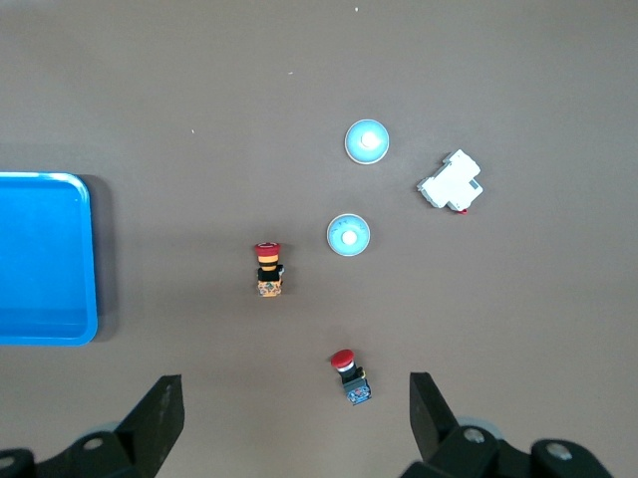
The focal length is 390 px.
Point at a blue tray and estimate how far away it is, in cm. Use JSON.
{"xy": [47, 276], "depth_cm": 60.4}
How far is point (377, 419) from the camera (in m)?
0.63
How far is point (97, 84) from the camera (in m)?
0.56
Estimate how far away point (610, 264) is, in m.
0.58
